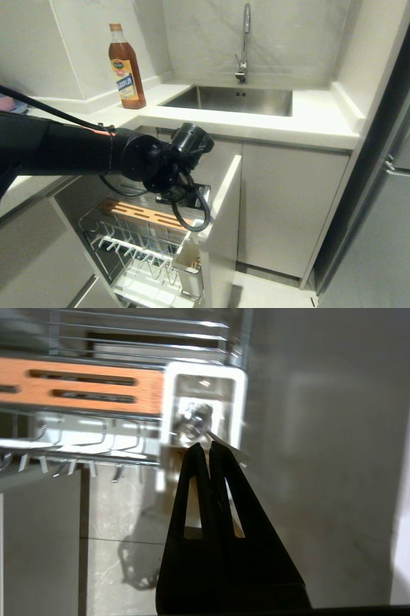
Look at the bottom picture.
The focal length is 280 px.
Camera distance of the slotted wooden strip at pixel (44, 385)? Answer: 31.1 centimetres
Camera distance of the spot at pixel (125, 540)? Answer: 86.3 centimetres
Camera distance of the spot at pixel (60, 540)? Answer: 69.2 centimetres
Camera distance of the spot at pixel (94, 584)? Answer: 87.3 centimetres
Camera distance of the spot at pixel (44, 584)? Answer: 60.5 centimetres
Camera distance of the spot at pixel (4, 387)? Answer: 30.5 centimetres
